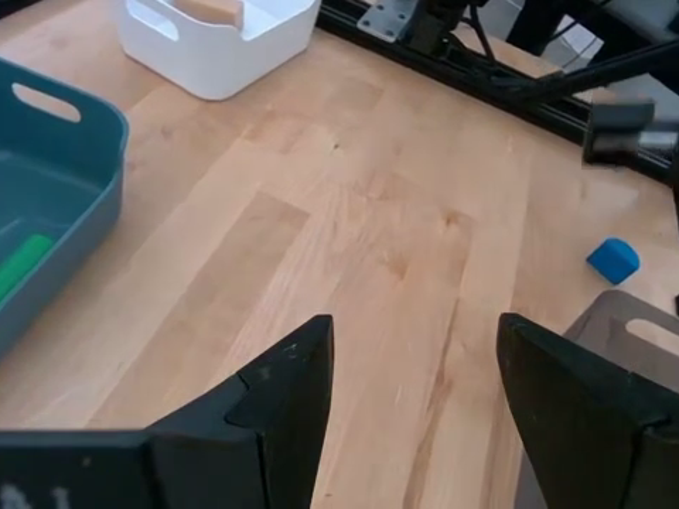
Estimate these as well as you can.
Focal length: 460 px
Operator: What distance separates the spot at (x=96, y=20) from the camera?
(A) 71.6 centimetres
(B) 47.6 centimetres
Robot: B
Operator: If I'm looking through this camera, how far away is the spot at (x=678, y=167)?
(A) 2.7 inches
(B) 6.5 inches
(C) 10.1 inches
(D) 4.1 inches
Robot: C
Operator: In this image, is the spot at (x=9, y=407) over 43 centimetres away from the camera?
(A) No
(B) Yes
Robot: A
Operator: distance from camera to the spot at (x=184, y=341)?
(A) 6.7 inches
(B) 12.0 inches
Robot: B
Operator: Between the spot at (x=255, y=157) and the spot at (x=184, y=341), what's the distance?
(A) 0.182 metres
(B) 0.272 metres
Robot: A
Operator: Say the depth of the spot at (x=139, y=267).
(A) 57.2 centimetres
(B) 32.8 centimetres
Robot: B
